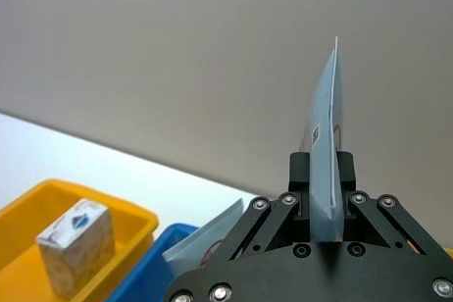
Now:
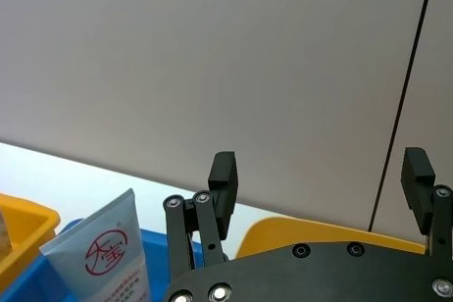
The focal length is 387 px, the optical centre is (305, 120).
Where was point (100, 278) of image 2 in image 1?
hidden
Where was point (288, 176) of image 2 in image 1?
[376, 190]
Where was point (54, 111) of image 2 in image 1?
[147, 117]
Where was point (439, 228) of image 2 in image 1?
on the gripper
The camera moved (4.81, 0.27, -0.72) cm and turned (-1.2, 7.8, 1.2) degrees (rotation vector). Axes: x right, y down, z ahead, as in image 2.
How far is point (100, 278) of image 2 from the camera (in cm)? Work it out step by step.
Match in image 1: hidden, so can't triangulate
Estimated depth ≈ 30.1 cm
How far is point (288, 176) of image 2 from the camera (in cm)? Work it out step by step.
Match in image 1: (376, 190)
Lens distortion: small
With the camera's turn undone = (376, 190) rotated by (1.2, -7.8, -1.2) degrees = (324, 180)
Disparity in x = 324 - 288 = 36 px
Pixels from centre = 324 - 305 = 19 px
Depth = (focal length × move right - pixels from centre × move ahead) / disparity = (387 × 4.81 - 19 × (-0.72)) / 36 = (1861.47 - (-13.68)) / 36 = 1875.15 / 36 = 52.1 cm
